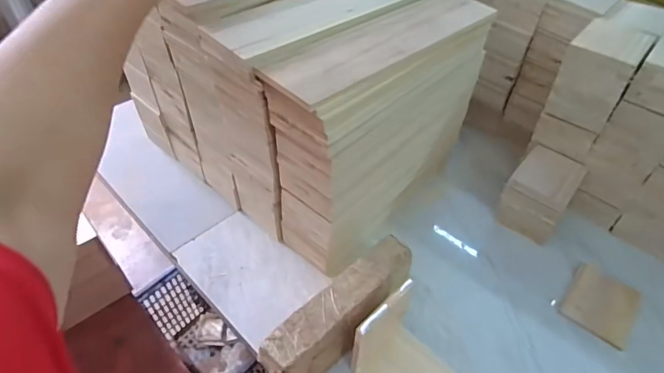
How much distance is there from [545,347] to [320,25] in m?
0.503

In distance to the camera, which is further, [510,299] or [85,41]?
[510,299]

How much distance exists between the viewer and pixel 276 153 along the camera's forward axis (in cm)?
49.9

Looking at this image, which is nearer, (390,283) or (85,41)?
(85,41)

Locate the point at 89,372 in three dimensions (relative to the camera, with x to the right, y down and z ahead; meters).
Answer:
(-0.414, 0.322, 0.750)

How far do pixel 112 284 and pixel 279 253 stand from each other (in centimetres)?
38.6

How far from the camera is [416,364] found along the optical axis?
49.6 cm

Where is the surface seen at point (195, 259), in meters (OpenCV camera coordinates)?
(-0.199, 0.108, 0.627)

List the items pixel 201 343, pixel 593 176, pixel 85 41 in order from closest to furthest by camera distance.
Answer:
pixel 85 41 < pixel 593 176 < pixel 201 343

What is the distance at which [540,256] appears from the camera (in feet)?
2.059

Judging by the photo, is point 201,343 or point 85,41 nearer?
point 85,41

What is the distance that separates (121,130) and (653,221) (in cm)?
92.0

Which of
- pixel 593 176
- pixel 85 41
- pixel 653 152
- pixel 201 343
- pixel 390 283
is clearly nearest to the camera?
pixel 85 41

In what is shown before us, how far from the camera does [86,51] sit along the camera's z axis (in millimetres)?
278

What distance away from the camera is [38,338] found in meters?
0.175

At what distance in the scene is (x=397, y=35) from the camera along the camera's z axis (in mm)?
464

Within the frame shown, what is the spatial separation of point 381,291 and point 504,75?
49.6 cm

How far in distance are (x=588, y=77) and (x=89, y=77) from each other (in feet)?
1.919

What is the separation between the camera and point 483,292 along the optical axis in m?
0.586

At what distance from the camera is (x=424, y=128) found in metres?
0.583

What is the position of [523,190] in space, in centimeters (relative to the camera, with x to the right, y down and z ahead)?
(29.1, 0.7, 59.3)

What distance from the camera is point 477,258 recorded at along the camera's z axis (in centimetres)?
62.5

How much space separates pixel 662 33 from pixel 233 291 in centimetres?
72.4
